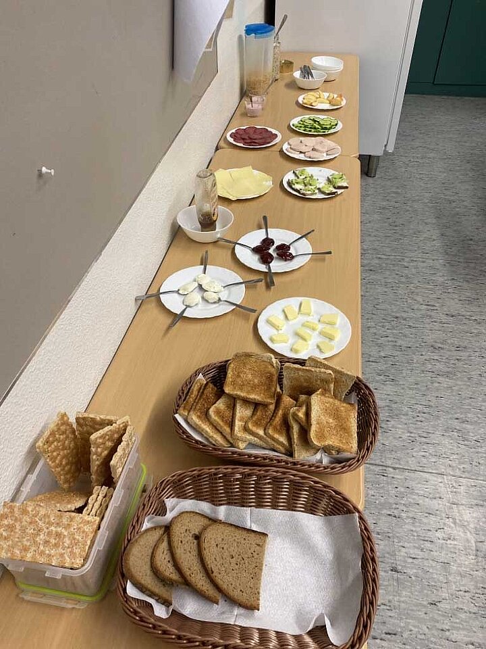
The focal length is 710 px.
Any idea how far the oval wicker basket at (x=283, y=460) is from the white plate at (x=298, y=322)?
36.5 centimetres
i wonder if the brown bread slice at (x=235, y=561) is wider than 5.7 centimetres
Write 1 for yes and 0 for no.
1
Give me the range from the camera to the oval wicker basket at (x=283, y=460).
114.2 centimetres
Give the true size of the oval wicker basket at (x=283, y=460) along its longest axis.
33.9 centimetres
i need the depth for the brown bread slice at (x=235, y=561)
105.4 centimetres
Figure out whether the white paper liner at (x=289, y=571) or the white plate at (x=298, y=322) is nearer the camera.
the white paper liner
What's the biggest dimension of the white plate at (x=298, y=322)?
18.7 centimetres
